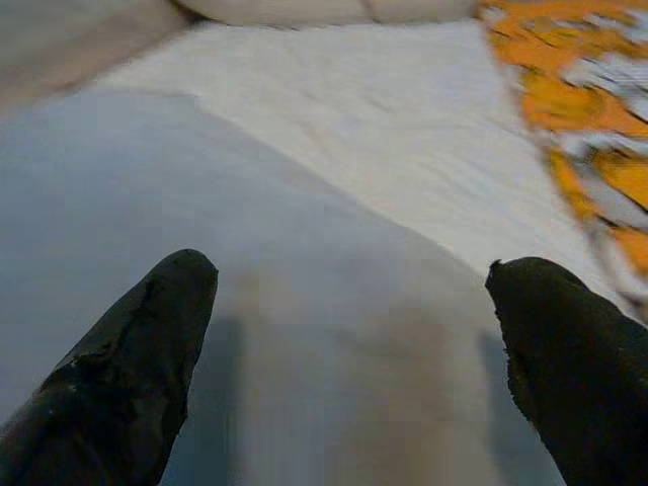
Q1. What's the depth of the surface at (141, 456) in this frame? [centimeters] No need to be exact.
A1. 6

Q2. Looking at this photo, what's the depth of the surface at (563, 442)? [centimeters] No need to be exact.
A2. 7

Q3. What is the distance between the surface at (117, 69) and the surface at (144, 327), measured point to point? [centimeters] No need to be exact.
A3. 89

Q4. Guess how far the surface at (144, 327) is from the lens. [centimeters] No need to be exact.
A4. 7

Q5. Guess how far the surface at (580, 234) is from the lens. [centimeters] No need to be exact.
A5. 37

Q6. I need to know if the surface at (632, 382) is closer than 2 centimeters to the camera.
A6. no

